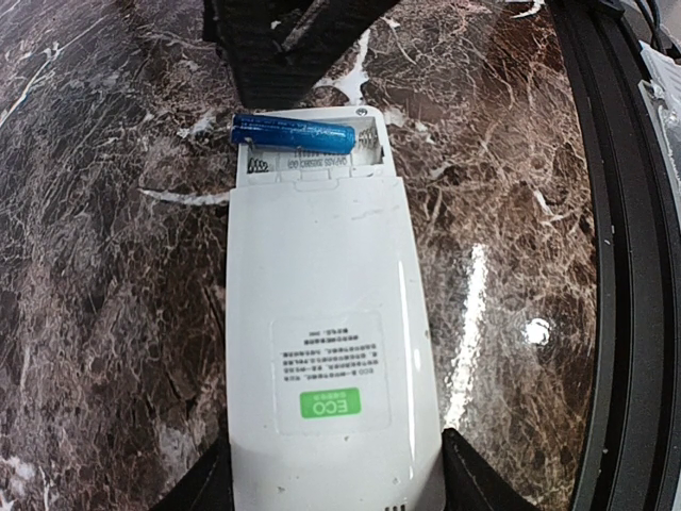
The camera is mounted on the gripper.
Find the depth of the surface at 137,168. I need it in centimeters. 13.5
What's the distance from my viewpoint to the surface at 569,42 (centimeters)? 16.9
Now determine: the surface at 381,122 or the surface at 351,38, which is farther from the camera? surface at 381,122
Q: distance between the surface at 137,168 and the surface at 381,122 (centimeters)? 10.0
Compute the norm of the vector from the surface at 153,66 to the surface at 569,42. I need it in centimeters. 24.9
